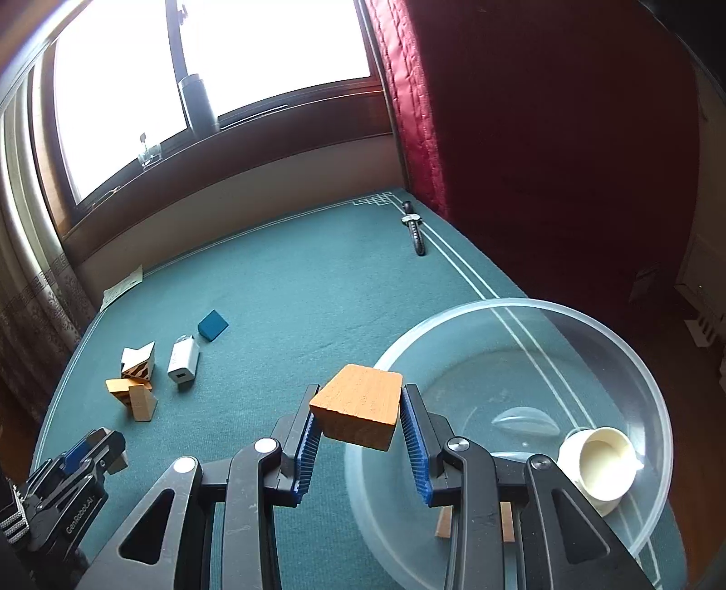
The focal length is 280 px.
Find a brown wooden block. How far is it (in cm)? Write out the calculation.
Position in the image: (356, 408)
Edge pixels: (314, 396), (397, 413)
Size in pixels = √((397 - 314)² + (413 - 396)²) = 85 px
Actual size ≈ 3.1 cm
Depth = focal length · actual size / size in pixels = 280 · 3.1 / 85 = 10.2 cm
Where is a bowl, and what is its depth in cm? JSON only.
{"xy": [517, 373], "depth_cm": 19.4}
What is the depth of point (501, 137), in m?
0.328
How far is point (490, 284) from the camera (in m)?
0.276
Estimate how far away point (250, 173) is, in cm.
52.3
